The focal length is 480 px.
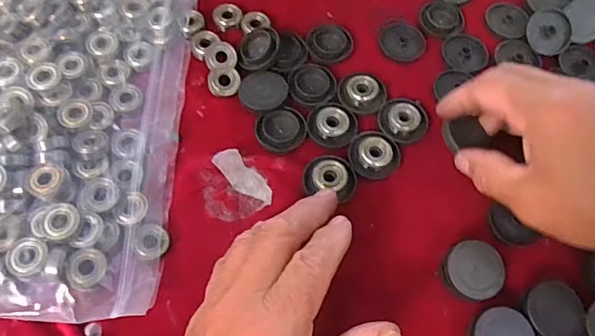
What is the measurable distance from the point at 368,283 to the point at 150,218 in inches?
5.29

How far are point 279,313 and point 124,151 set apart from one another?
0.160m

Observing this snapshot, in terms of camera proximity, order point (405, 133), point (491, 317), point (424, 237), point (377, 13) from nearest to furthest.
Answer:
point (491, 317)
point (424, 237)
point (405, 133)
point (377, 13)

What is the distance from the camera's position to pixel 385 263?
0.948 ft

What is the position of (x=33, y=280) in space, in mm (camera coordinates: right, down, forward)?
(-140, 60, 257)

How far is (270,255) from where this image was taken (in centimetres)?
22.6

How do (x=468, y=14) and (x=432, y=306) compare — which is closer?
(x=432, y=306)

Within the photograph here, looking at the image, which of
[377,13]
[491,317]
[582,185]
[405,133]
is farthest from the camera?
[377,13]

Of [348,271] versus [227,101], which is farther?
[227,101]

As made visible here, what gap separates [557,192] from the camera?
0.230 meters

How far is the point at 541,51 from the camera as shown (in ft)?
1.171

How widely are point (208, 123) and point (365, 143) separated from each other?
0.346 feet

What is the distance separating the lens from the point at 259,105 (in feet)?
1.057

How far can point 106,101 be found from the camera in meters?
0.317

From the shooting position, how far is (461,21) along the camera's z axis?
36.6cm

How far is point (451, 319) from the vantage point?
0.908 ft

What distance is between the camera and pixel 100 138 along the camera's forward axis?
0.304 meters

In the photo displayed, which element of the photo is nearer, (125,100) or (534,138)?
(534,138)

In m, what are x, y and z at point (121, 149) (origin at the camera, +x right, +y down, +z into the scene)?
(-0.110, -0.011, 0.302)

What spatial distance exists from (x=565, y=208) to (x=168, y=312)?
0.211 m

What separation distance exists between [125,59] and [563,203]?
0.919 feet

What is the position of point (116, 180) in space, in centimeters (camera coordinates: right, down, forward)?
(-10.9, 0.7, 29.1)

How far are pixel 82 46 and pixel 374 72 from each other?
0.665 ft
